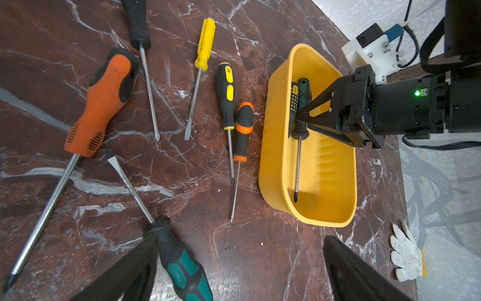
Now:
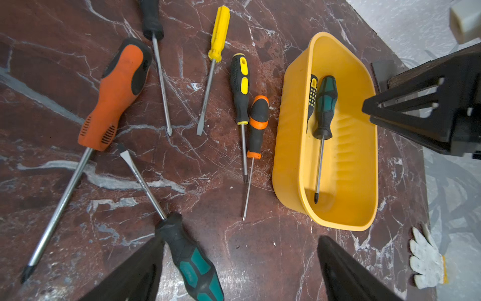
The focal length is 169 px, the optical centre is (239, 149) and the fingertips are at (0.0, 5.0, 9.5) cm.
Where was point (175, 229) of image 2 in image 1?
[163, 231]
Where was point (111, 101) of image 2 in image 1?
[98, 108]
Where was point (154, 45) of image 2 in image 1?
[141, 54]
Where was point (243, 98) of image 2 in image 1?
[229, 104]
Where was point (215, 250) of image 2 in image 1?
[203, 252]
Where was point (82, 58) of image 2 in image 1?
[68, 67]
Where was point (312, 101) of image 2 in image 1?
[293, 107]
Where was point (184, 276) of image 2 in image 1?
[173, 278]
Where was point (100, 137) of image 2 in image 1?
[87, 144]
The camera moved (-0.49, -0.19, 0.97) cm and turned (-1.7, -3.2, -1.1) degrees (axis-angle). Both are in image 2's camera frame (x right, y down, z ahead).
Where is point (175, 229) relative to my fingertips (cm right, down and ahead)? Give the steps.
In image 1: (163, 231)
Lens distortion: small
Without the rotation = (163, 231) rotated by (1.7, 3.2, 1.1) degrees = (174, 222)
Disparity in y = 222 − 229 = -7 px, too small to triangulate
Estimated depth ≈ 15.4 cm
Right of the camera ≈ -5.8 cm
Down from the camera ≈ 6.8 cm
Offset = (right, down, depth) − fingertips = (-5.8, 6.8, 15.4) − (0.0, 5.0, 9.5) = (-5.8, 1.8, 5.9) cm
Is that point where the fingertips would close? no
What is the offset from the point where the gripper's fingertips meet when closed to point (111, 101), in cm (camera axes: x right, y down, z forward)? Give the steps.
In image 1: (98, 108)
Lens distortion: small
Without the rotation = (98, 108) rotated by (1.7, 3.2, 1.1) degrees = (113, 102)
Disparity in x = 113 − 111 = 2 px, too small to triangulate
Estimated depth ≈ 14.3 cm
Right of the camera ≈ -10.8 cm
Down from the camera ≈ -3.9 cm
Offset = (right, down, depth) − fingertips = (-10.8, -3.9, 14.3) − (0.0, 5.0, 9.5) = (-10.8, -8.9, 4.8) cm
Is that point where the fingertips would close? no
